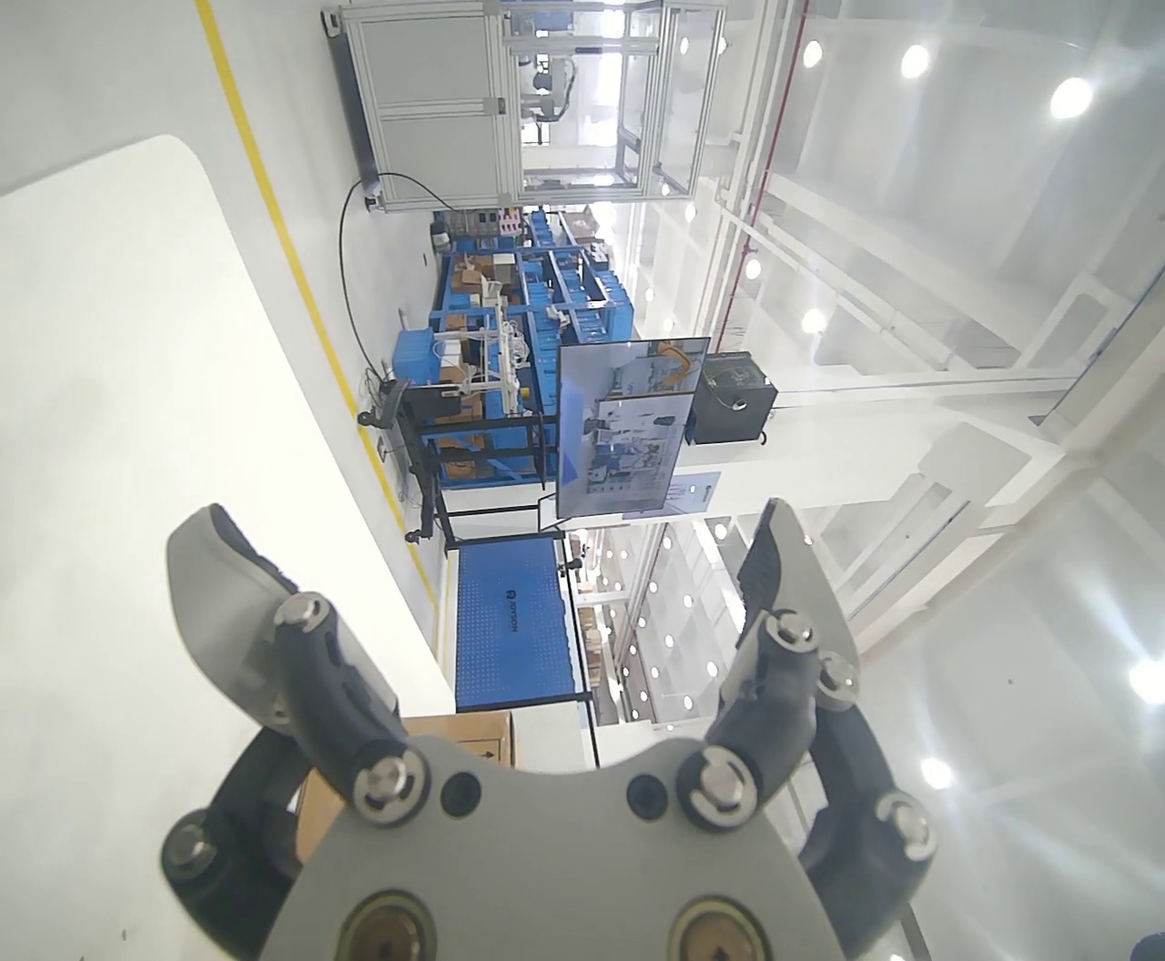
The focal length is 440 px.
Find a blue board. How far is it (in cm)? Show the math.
Location: (511, 612)
Opposite edges: (457, 628), (565, 614)
Apparent span = √((565 − 457)² + (628 − 614)²) = 109 px
True span ≈ 92.7 cm
Distance from the camera = focal length × true span / apparent span = 440 × 92.7 / 109 = 374.2 cm
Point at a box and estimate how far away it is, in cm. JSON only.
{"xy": [487, 735], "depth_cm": 34.7}
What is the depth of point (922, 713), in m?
4.16
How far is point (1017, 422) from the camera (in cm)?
371.7
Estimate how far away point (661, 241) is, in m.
5.46
